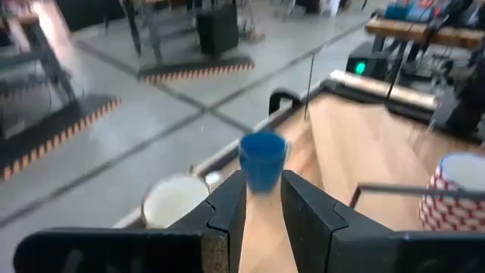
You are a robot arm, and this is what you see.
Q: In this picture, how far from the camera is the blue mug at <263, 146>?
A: About 0.470 meters from the camera.
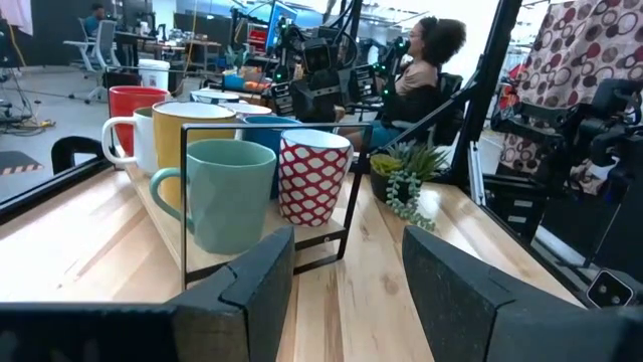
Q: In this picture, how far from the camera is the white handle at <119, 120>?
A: About 0.437 meters from the camera.
